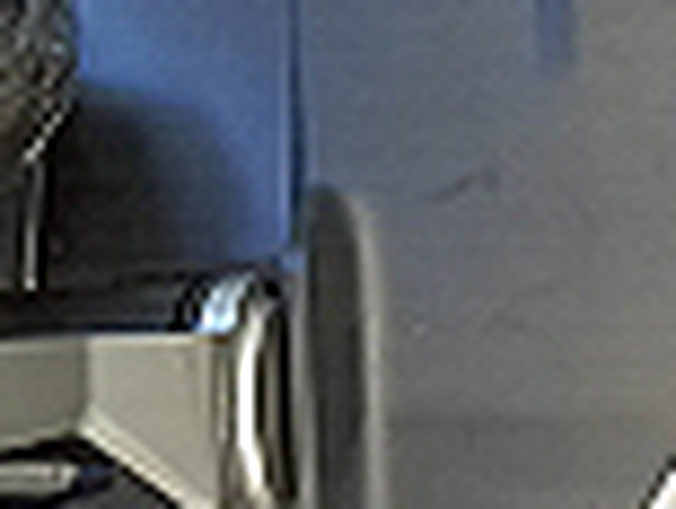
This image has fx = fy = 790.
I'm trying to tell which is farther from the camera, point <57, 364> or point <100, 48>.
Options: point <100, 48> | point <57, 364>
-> point <100, 48>
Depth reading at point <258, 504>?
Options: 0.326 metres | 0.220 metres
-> 0.326 metres
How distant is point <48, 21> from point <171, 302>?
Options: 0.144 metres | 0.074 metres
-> 0.144 metres
